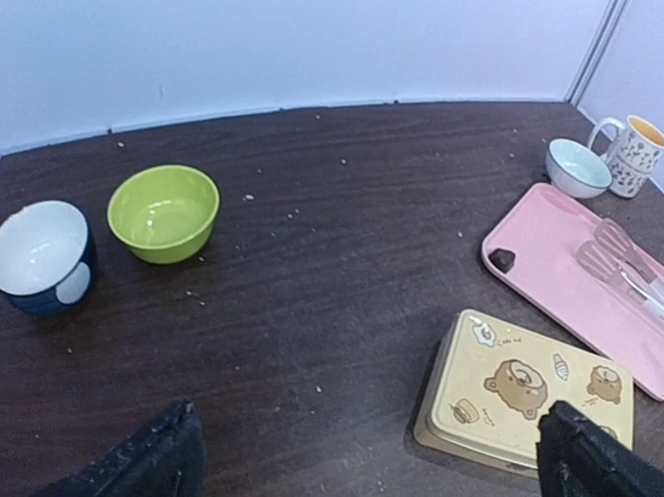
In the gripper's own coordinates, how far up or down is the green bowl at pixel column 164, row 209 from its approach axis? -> 7.1 centimetres down
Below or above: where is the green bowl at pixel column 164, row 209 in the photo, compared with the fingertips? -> above
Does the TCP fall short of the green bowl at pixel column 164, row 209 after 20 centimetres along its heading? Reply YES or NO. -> YES
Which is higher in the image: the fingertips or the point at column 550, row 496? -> the fingertips
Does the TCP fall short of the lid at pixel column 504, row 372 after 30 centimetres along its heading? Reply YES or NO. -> NO
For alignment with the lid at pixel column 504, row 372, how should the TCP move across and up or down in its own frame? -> 10.9 centimetres right, 15.5 centimetres down
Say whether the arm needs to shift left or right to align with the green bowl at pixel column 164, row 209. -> left
